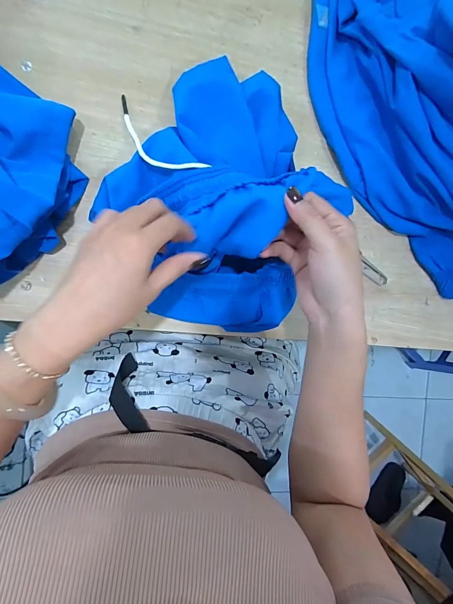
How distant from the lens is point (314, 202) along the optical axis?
0.926ft

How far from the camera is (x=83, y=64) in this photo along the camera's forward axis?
0.382 meters

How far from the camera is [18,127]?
323 mm

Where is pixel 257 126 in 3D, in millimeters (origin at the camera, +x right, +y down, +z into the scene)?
(38, -215, 382)

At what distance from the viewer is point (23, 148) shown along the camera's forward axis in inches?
12.80

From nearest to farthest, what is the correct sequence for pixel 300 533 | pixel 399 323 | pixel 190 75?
pixel 300 533, pixel 190 75, pixel 399 323

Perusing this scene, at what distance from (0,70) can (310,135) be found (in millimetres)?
369

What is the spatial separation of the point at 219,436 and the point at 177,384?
77 mm

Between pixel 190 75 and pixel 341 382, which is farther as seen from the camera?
pixel 190 75

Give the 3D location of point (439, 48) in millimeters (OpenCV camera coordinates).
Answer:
(238, -282, 347)

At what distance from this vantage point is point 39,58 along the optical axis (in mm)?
372

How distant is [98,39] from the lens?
0.381 meters

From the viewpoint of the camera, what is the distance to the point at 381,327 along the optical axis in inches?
18.03

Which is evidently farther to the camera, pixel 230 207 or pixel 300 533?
pixel 230 207

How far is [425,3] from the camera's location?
0.365m

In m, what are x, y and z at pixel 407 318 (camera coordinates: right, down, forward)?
(0.272, 0.025, 0.467)

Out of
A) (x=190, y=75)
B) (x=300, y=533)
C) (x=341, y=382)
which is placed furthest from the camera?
(x=190, y=75)

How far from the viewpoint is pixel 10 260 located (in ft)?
1.135

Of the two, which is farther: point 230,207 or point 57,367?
point 230,207

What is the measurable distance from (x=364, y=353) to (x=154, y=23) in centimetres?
46.4

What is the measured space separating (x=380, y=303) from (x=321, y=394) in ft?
0.694

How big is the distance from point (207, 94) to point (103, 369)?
359mm

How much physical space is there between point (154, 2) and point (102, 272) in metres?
0.388
